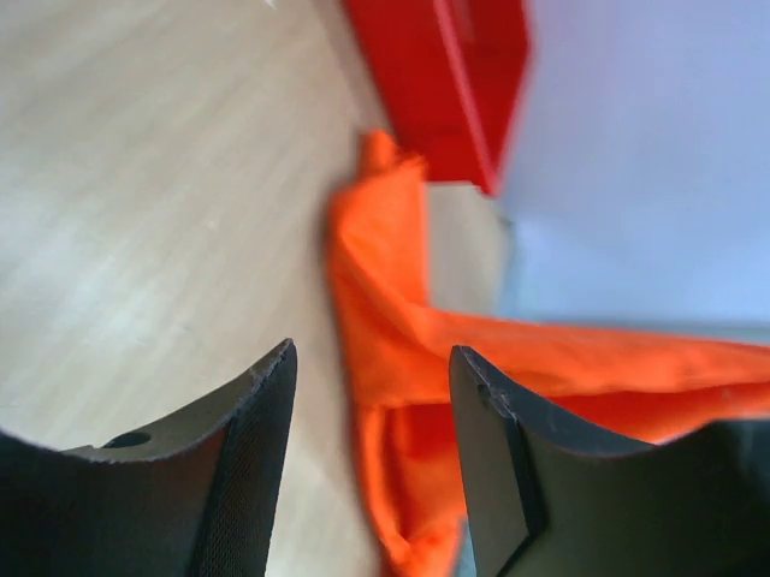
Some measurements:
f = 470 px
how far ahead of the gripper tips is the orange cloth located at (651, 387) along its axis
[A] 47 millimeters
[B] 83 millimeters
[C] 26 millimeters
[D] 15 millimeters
B
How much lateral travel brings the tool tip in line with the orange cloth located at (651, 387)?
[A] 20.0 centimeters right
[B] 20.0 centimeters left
A
